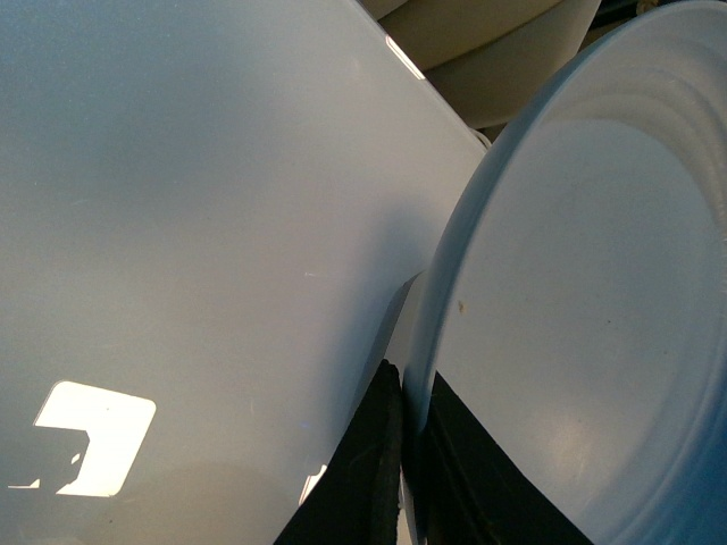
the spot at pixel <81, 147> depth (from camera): 306 millimetres
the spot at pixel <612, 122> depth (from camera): 134 millimetres
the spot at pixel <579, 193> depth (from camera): 132 millimetres
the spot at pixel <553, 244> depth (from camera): 129 millimetres
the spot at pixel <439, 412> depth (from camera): 80 millimetres
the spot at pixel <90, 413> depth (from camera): 306 millimetres
